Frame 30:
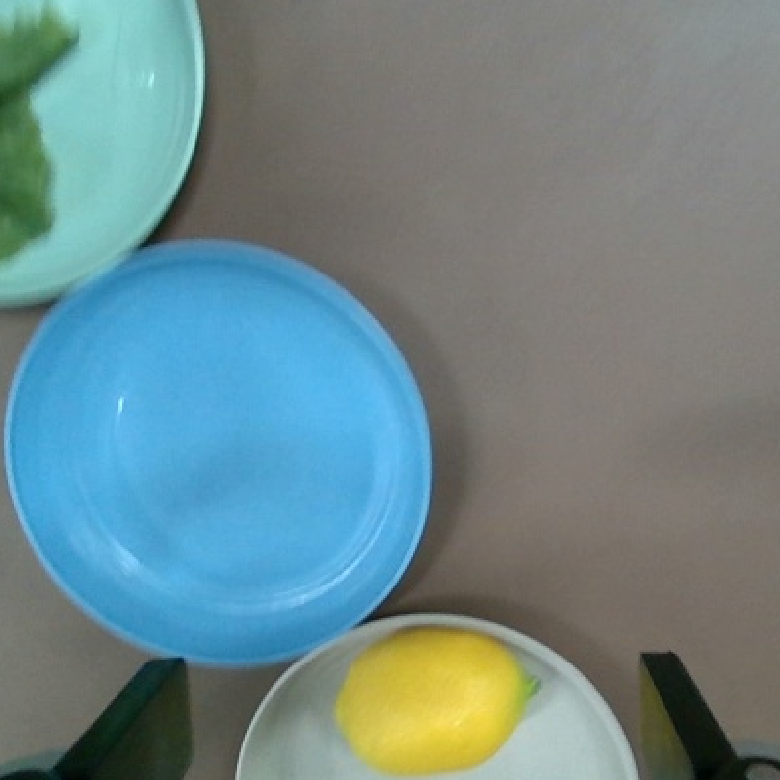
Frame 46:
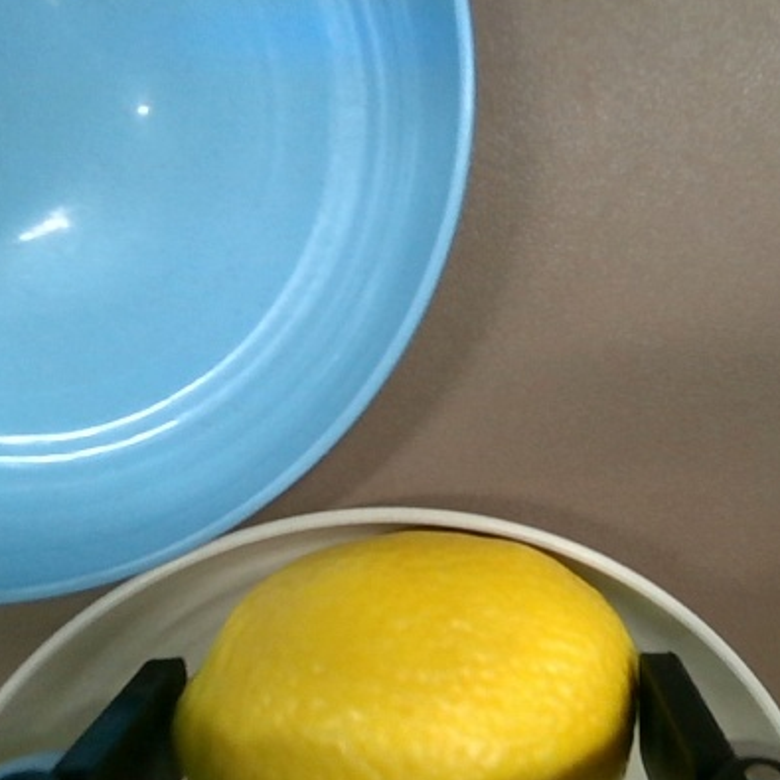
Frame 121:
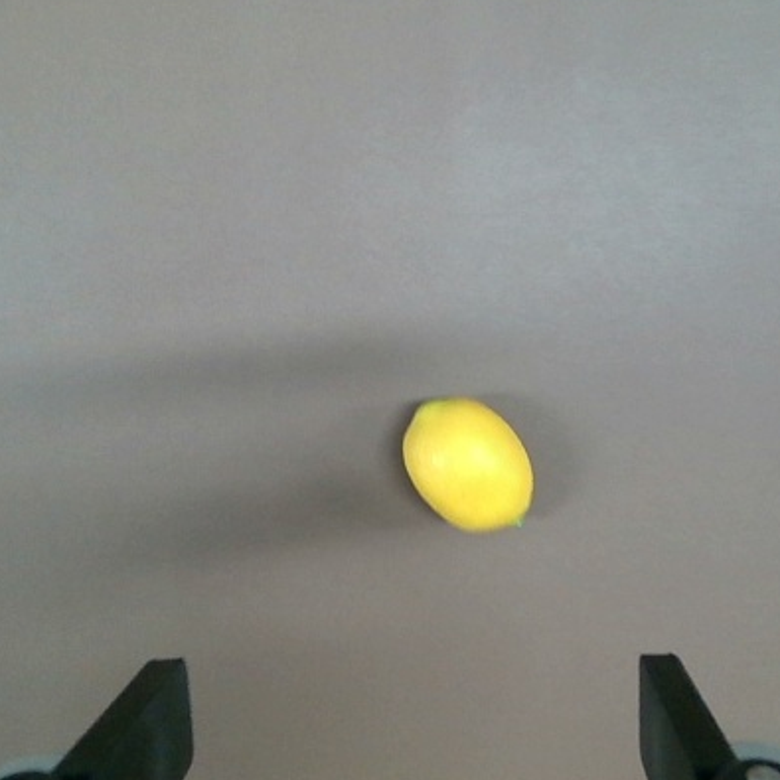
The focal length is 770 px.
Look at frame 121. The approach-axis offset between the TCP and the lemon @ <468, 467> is 24 centimeters.
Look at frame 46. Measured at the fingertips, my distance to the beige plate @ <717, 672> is 6 centimeters.
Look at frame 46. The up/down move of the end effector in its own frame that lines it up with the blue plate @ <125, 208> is 10 centimeters up.
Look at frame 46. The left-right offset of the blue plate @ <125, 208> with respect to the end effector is 6 centimeters to the left.
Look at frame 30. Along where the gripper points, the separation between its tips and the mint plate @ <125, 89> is 21 centimeters.
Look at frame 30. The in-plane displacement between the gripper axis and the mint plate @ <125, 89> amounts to 15 centimeters to the left and 18 centimeters up.
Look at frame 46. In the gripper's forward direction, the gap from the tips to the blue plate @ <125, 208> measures 1 centimeter.
